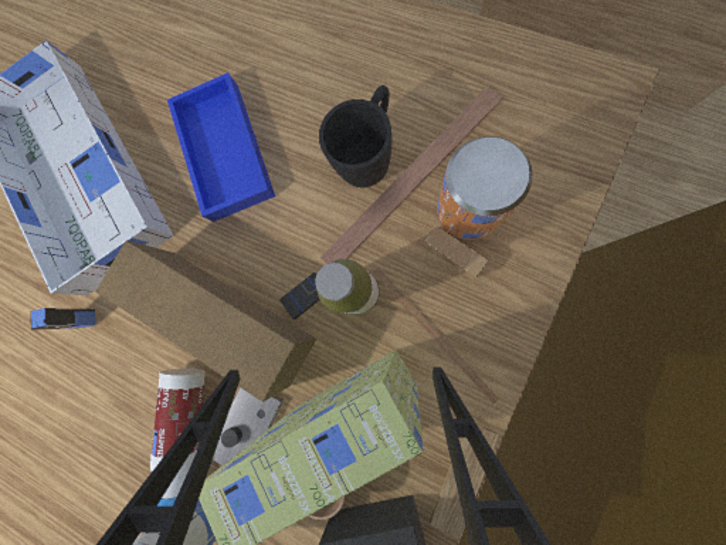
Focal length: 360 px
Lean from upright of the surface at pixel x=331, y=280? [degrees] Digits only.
90
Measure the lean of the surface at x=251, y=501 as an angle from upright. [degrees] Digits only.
90
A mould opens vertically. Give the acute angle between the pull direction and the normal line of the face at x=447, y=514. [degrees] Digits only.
0
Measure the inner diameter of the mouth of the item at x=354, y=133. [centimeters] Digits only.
6.7
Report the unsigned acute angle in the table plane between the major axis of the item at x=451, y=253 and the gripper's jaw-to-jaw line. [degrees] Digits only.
37
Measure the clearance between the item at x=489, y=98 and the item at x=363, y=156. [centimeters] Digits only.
1.3
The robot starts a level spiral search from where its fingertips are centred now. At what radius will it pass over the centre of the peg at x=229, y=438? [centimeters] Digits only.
21.1
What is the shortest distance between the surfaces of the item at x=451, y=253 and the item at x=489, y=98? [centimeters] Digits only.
5.1
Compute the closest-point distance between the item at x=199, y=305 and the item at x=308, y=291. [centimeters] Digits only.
0.6
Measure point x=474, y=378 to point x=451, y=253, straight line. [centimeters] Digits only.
14.0
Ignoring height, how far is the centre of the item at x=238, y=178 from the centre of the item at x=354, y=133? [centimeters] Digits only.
18.5
